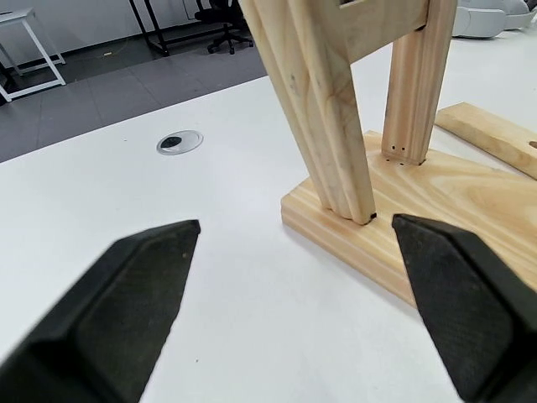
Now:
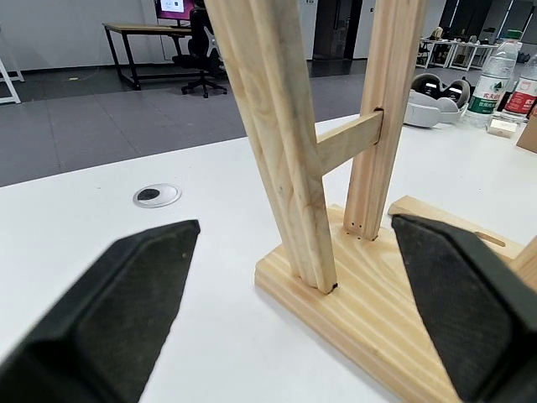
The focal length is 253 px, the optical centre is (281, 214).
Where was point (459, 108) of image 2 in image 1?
[530, 9]
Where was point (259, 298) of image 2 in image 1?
[286, 235]
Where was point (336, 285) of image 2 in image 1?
[374, 214]
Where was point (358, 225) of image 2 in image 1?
[401, 148]
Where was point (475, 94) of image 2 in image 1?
out of view
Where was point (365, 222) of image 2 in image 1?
[409, 143]
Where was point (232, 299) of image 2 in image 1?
[257, 237]
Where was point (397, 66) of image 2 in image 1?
out of view
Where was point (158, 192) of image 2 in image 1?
[180, 139]
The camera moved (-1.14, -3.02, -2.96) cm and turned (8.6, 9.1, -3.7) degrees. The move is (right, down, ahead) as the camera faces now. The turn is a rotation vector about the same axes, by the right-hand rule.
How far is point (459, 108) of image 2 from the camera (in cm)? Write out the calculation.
Same point in image 1: (530, 9)
Lens distortion: too large to triangulate
Estimated depth ~ 68.6 cm
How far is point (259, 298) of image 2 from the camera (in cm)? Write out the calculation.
Same point in image 1: (286, 235)
Lens distortion: small
Without the rotation = (286, 235) rotated by (-8.6, -9.1, 3.7) degrees = (242, 273)
Disparity in y = 273 - 298 = -25 px
Pixels from centre = 273 - 214 = 59 px
Depth = (focal length * move down - pixels from centre * move ahead) / disparity = (253 * (-3.02) - 59 * (-2.96)) / (-25) = (-764.06 - (-174.64)) / (-25) = -589.42 / (-25) = 23.6 cm
